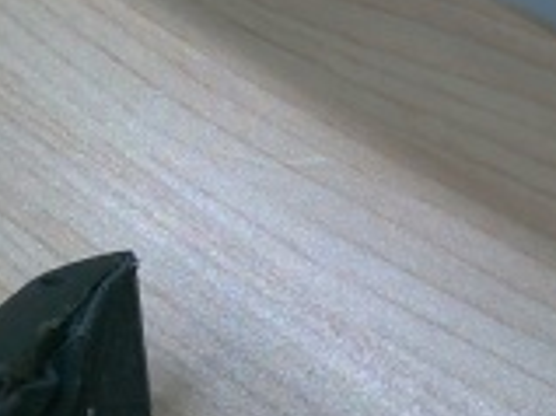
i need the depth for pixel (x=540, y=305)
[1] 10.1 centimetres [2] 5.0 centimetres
[1]
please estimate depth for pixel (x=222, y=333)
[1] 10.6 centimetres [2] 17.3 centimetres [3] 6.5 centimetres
[1]
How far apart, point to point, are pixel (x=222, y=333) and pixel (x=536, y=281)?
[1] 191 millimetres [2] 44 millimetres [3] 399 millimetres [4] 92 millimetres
[2]
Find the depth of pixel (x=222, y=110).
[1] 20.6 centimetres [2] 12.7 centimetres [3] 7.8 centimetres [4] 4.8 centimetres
[2]
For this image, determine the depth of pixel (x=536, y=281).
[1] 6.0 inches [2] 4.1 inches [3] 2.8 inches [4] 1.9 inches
[2]
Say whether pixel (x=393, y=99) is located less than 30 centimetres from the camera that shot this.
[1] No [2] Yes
[2]
